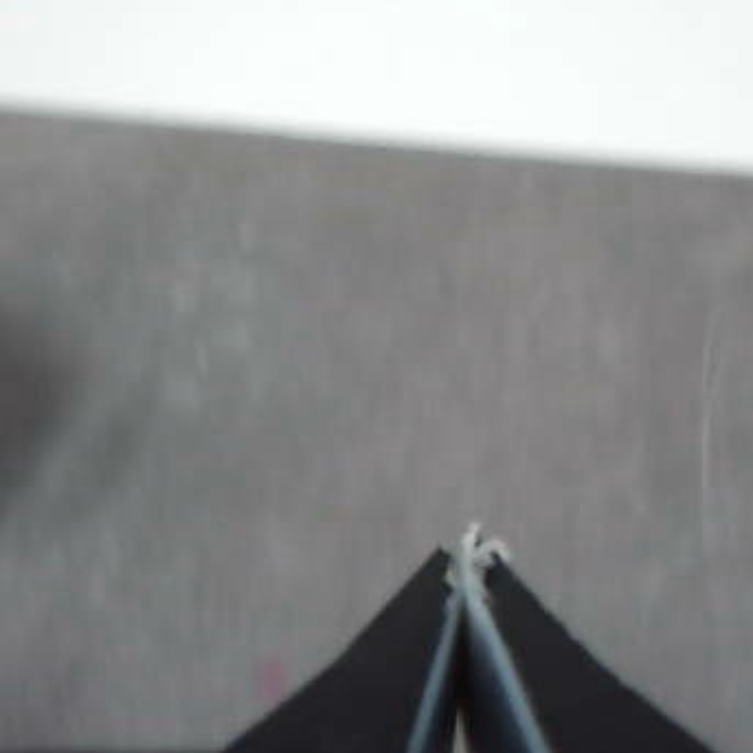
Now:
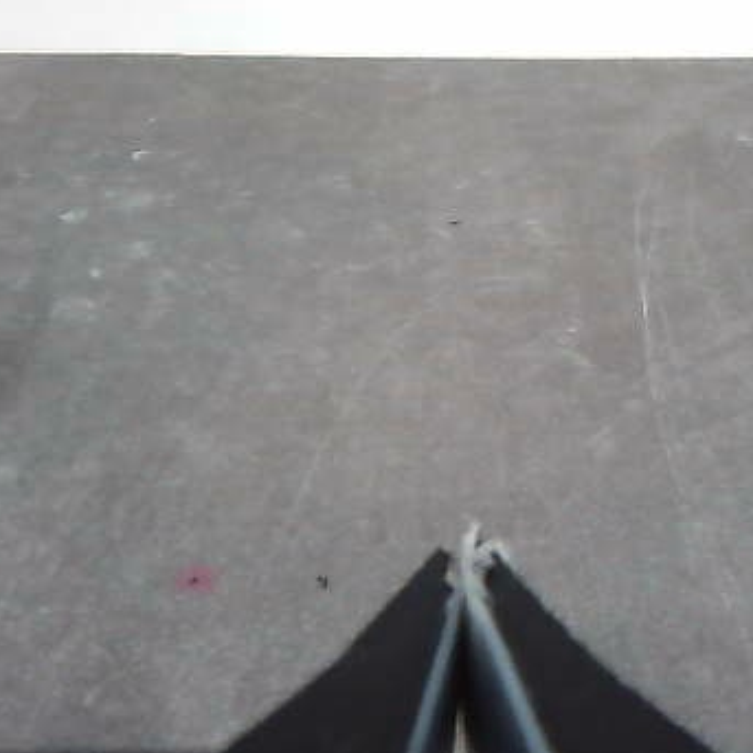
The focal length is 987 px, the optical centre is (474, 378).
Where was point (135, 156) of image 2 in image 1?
[242, 238]
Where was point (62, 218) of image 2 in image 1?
[173, 297]
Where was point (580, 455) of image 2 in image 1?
[631, 591]
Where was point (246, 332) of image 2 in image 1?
[332, 431]
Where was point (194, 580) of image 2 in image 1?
[270, 679]
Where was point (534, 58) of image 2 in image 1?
[620, 164]
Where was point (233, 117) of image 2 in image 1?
[334, 204]
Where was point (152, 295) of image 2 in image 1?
[249, 385]
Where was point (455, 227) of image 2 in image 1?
[532, 339]
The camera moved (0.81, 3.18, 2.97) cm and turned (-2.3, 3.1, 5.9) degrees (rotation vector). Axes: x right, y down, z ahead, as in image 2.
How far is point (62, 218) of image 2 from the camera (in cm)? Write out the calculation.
In image 1: (173, 297)
Lens distortion: small
Without the rotation = (173, 297) rotated by (2.3, -3.1, -5.9) degrees = (103, 290)
Shift in y = 290 - 218 = 72 px
Pixels from centre = 290 - 378 = -88 px
Depth = (focal length · move down - pixels from centre · move ahead) / shift = (987 · 3.18 - (-88) · 2.97) / 72 = (3138.66 - (-261.36)) / 72 = 3400.02 / 72 = 47.2 cm
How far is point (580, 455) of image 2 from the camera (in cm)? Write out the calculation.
In image 1: (631, 591)
Lens distortion: small
Without the rotation = (631, 591) rotated by (2.3, -3.1, -5.9) degrees = (594, 534)
Shift in y = 534 - 455 = 79 px
Pixels from centre = 534 - 378 = 156 px
Depth = (focal length · move down - pixels from centre · move ahead) / shift = (987 · 3.18 - 156 · 2.97) / 79 = (3138.66 - 463.32) / 79 = 2675.34 / 79 = 33.9 cm
